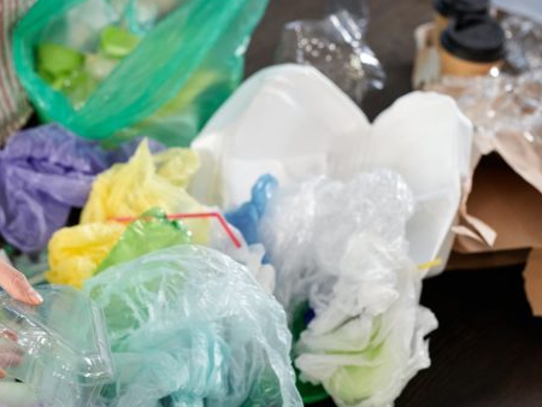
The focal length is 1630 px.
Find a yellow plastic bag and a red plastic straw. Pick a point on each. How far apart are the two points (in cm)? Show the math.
Yellow plastic bag: pixel (143, 186), depth ≈ 192.0 cm
Red plastic straw: pixel (193, 217), depth ≈ 187.4 cm
Gap in the image plane ≈ 6.6 cm
Depth gap = 192.0 − 187.4 = 4.6 cm
Distance = √(gap in the image plane² + depth gap²) = √(6.6² + 4.6²) = 8.0 cm
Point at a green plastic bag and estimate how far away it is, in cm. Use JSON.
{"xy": [146, 239], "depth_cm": 180.6}
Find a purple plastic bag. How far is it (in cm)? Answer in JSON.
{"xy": [43, 181], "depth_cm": 199.6}
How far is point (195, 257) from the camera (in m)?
1.732
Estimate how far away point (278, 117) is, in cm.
205.8
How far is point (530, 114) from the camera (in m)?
2.121
